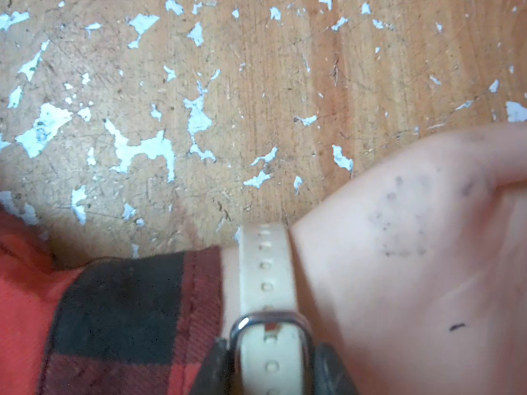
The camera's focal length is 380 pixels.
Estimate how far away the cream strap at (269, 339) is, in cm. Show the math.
Physical span: about 1.8 cm
Endpoints: (231, 340), (311, 339)
Apparent span = sqrt((311 - 231)^2 + (340 - 339)^2) = 80 px
Distance from the camera = focal length * physical span / apparent span = 380 * 1.8 / 80 = 8.6 cm
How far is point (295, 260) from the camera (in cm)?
10.5
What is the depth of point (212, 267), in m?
0.108
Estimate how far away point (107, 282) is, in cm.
10.3
